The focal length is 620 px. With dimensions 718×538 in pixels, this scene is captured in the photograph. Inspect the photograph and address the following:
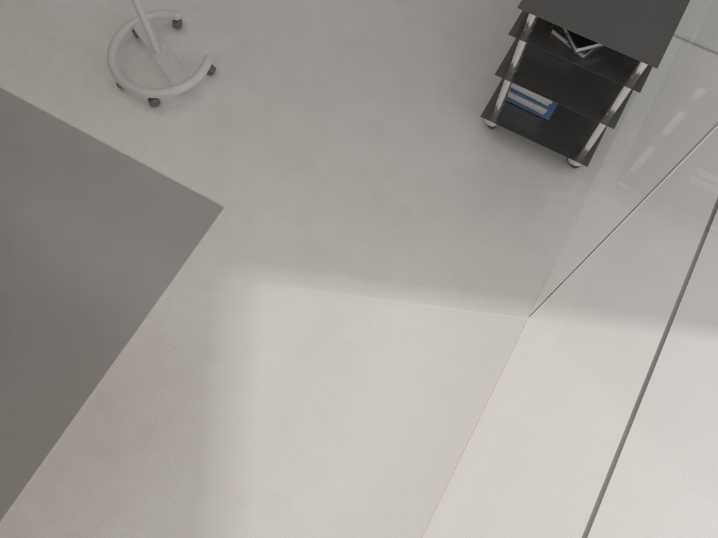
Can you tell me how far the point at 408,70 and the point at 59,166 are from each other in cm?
184

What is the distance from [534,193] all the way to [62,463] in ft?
8.06

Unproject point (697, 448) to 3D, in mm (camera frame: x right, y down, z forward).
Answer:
(390, 207, 717)

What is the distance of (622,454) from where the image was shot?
0.92m

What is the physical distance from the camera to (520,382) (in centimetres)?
212

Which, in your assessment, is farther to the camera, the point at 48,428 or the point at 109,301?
the point at 109,301

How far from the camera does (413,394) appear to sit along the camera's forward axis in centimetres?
271

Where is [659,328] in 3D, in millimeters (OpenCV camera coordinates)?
(509, 100, 1053)

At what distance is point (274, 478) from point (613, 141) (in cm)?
231

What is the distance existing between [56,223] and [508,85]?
2.22m

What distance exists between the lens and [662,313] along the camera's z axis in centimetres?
108

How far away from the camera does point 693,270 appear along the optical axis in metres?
1.04

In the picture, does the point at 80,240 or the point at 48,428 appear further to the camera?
the point at 80,240

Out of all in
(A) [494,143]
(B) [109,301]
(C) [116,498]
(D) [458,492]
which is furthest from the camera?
(A) [494,143]

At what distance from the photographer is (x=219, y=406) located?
106 inches

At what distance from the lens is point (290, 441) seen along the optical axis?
8.64 ft

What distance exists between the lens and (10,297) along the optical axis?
9.30 ft

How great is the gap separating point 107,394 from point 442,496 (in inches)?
58.7

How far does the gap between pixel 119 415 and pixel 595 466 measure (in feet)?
7.20

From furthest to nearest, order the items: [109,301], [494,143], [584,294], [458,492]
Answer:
[494,143]
[109,301]
[458,492]
[584,294]

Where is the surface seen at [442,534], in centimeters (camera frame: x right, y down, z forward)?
(28, 88, 206)

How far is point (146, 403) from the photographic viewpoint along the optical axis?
8.81ft

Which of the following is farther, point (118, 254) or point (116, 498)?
point (118, 254)
